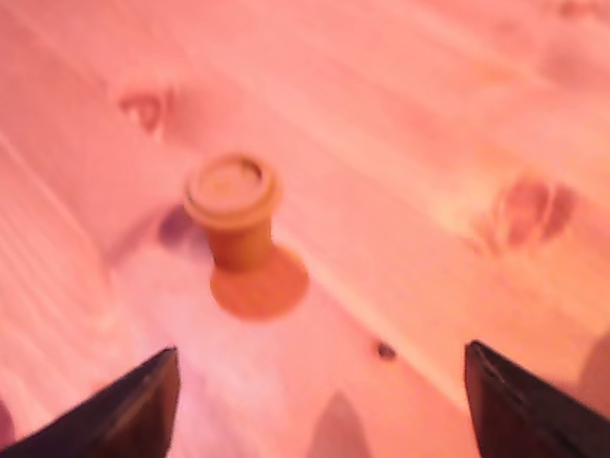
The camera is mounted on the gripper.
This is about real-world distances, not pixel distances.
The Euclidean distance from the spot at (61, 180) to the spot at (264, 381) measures 4.6 inches.
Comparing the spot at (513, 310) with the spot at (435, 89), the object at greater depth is the spot at (435, 89).
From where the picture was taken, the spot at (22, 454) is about 3.4 inches away.
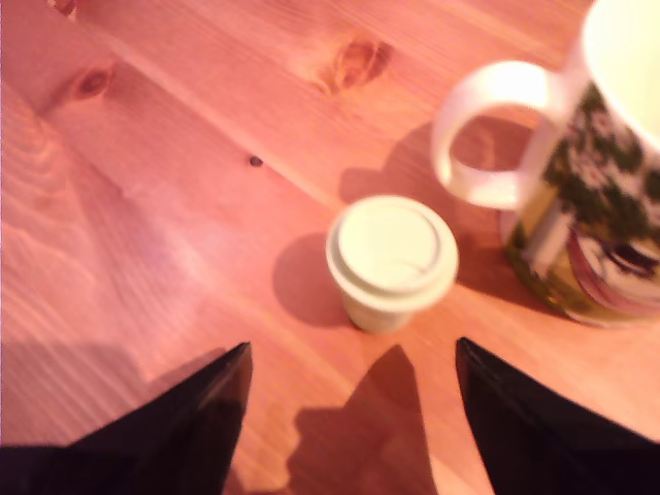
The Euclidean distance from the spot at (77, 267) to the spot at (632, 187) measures 6.8 inches.
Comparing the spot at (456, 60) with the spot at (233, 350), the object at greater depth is the spot at (456, 60).
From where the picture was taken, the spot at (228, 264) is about 6.7 inches away.
